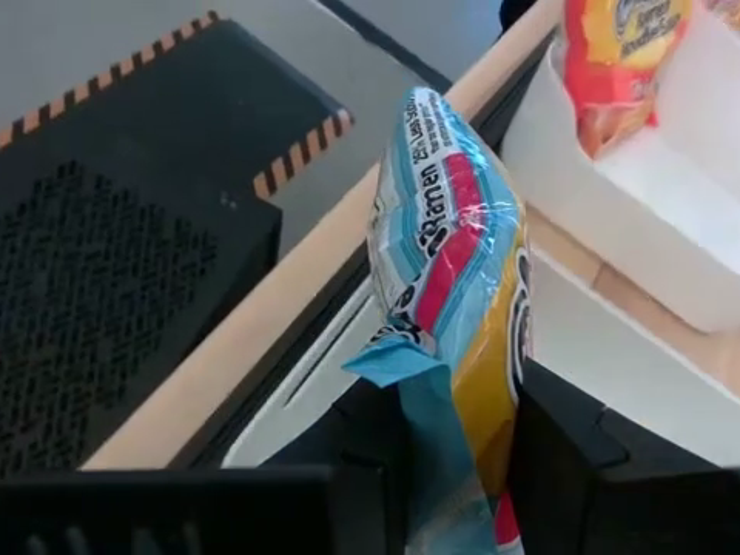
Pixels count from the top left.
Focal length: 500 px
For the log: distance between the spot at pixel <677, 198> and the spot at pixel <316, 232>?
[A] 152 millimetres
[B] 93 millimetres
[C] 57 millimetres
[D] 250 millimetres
[D]

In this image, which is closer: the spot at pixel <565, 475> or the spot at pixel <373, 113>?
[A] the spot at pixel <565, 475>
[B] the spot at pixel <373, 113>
[A]

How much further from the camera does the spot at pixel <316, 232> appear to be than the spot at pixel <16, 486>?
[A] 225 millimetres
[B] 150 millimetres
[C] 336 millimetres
[A]

